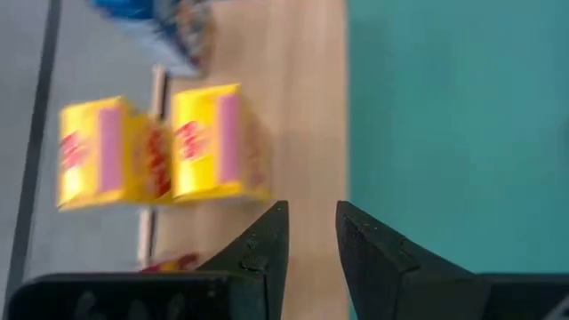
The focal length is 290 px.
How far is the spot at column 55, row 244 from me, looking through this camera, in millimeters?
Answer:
1246 mm
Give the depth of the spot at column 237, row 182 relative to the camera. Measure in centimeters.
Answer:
17.4 cm
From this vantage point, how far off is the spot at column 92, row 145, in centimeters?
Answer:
18.3 cm
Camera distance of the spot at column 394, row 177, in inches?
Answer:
12.8 in
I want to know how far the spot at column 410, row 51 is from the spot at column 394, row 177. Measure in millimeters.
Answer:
155 mm
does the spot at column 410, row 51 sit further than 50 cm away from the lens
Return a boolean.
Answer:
False
